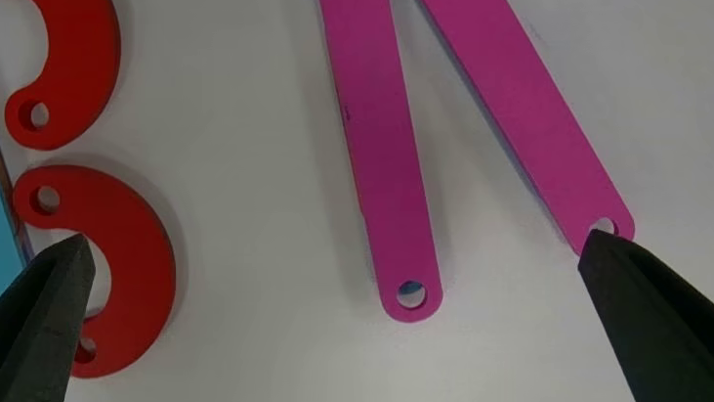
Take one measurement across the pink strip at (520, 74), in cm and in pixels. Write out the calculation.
Physical span: about 2.0 cm
Opposite edges: (482, 98), (542, 61)
Span in the image = sqrt((542 - 482)^2 + (98 - 61)^2) = 70 px
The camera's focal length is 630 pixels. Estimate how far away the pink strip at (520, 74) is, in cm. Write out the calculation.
Distance from the camera = focal length * physical span / span in the image = 630 * 2.0 / 70 = 18.0 cm
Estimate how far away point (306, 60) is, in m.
0.197
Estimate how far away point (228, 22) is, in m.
0.195
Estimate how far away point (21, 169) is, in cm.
20.5
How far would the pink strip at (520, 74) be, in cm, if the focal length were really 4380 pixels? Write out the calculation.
Distance from the camera = focal length * physical span / span in the image = 4380 * 2.0 / 70 = 125.1 cm
